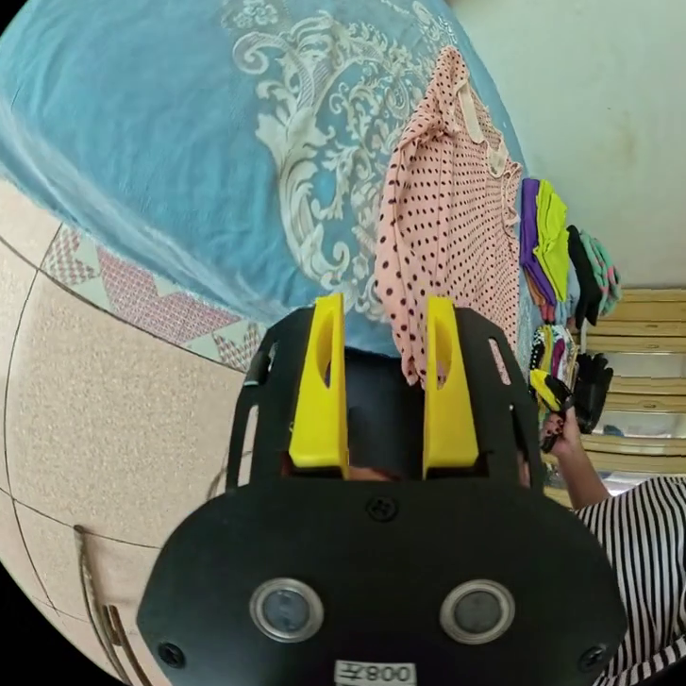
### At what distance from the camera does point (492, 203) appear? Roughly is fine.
Approx. 55 centimetres.

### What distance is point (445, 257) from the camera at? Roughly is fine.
Approx. 37 centimetres.

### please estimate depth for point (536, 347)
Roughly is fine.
Approx. 100 centimetres.

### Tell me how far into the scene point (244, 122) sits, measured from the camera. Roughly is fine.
Approx. 16 centimetres.

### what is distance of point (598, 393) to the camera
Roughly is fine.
Approx. 104 centimetres.

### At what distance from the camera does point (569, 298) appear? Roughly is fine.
Approx. 95 centimetres.

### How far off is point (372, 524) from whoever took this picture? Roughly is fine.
Approx. 5 centimetres.

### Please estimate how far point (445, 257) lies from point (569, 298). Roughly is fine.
Approx. 110 centimetres.

